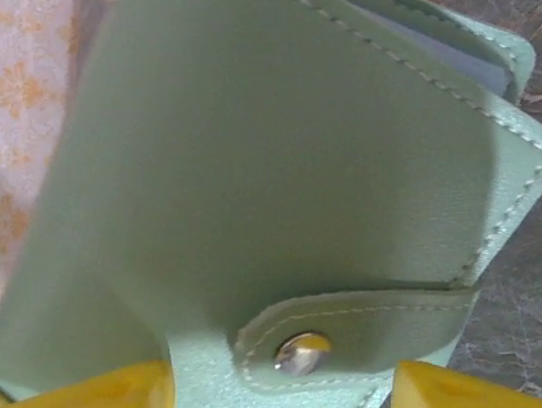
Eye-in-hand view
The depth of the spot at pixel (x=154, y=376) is 8.4 cm.
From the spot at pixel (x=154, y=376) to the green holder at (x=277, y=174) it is 3.7 cm.
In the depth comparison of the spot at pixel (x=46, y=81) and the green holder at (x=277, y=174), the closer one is the green holder at (x=277, y=174).
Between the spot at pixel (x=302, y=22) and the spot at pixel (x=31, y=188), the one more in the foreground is the spot at pixel (x=302, y=22).
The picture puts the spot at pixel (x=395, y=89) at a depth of 8.3 cm.
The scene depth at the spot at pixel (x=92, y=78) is 8.4 cm.
